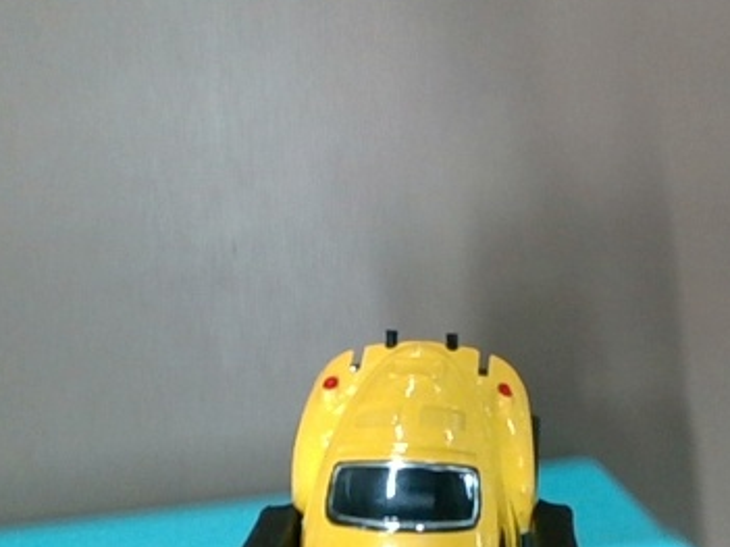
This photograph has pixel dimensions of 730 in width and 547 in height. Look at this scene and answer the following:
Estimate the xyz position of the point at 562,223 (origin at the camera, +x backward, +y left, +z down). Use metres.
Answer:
(-0.297, -0.074, -0.019)

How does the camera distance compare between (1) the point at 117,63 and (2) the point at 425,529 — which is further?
(1) the point at 117,63

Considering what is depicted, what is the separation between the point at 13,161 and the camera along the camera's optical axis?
1.022 feet

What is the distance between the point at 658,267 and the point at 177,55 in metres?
0.195

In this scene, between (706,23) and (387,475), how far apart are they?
23.1cm

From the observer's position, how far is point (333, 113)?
0.983 ft

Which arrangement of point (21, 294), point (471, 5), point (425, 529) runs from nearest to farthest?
point (425, 529) → point (471, 5) → point (21, 294)

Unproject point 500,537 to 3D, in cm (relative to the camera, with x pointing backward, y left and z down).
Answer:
(-13.9, -2.3, 4.5)

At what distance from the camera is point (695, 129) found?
0.947ft

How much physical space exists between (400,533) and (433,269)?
176 mm

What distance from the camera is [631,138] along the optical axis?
29.1 centimetres

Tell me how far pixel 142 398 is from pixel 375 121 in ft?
0.445

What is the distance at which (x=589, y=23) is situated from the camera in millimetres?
288

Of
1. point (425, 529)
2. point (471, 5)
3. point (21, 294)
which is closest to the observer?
point (425, 529)

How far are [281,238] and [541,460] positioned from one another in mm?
130

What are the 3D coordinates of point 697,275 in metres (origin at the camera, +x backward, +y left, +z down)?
(-0.294, -0.126, 0.001)

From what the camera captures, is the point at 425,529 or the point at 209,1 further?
the point at 209,1

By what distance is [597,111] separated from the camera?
291 mm

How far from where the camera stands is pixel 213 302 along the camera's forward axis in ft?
1.019

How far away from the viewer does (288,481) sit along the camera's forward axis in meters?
0.315

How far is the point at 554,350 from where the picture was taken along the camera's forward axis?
0.302 meters

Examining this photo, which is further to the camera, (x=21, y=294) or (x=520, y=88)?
(x=21, y=294)
